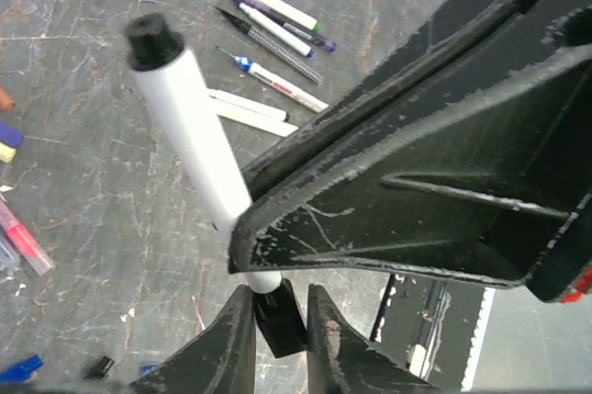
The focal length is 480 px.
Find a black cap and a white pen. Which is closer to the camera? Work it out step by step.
Black cap: at (155, 42), depth ≈ 7.2 cm
White pen: at (255, 14), depth ≈ 45.1 cm
Compare the depths: 7.2 < 45.1
Answer: black cap
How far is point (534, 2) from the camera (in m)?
0.101
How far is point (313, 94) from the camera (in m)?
0.471
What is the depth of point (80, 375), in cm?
34.4
